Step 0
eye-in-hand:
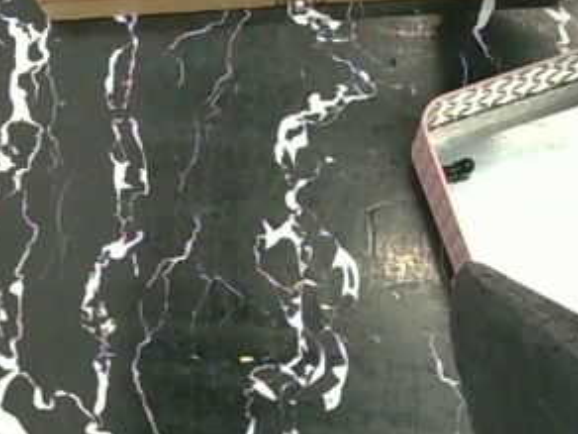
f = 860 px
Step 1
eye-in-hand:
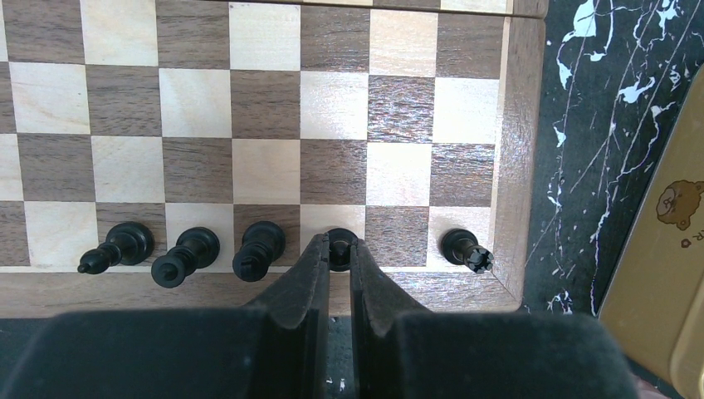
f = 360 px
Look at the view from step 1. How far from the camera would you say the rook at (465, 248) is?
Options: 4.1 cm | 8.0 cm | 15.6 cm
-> 15.6 cm
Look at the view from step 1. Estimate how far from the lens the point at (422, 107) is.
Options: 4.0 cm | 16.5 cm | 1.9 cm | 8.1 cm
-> 16.5 cm
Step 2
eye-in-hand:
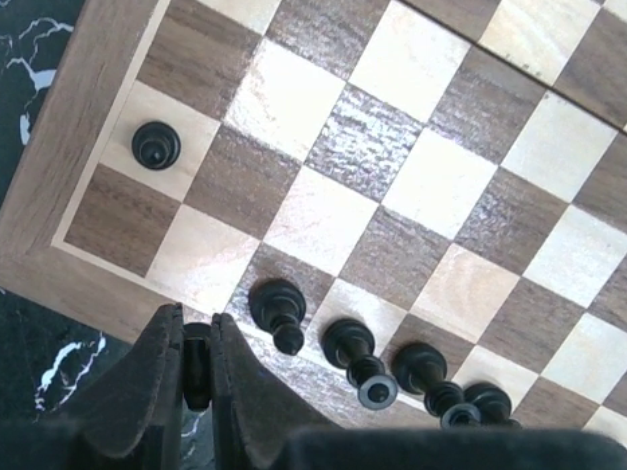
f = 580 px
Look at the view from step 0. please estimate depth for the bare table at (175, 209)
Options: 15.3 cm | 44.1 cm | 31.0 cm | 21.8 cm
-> 44.1 cm
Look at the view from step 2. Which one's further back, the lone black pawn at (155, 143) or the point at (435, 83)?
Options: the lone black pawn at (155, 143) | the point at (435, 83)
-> the point at (435, 83)
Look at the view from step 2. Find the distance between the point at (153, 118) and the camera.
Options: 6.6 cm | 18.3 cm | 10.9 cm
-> 18.3 cm
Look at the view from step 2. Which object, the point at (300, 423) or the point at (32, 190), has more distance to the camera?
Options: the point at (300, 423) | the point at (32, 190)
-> the point at (32, 190)
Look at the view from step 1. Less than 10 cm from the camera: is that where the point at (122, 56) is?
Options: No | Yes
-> No
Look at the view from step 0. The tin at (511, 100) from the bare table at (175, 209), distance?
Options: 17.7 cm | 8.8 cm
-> 17.7 cm
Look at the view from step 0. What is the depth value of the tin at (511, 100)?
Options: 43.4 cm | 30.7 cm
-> 43.4 cm
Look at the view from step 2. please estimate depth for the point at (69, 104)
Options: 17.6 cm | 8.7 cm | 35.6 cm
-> 17.6 cm
